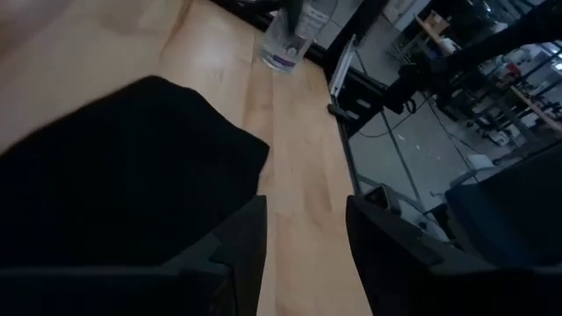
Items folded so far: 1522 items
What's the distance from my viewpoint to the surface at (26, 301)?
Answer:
36 mm
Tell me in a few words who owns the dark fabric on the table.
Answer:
Can't tell from the photo.
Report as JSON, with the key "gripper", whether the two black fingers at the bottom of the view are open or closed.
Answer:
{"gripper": "open"}
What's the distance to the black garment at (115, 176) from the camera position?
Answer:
256 mm
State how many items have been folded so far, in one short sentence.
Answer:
So far, 1522 items have been folded.
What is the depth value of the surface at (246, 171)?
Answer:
350 mm
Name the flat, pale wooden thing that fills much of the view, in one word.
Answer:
Table
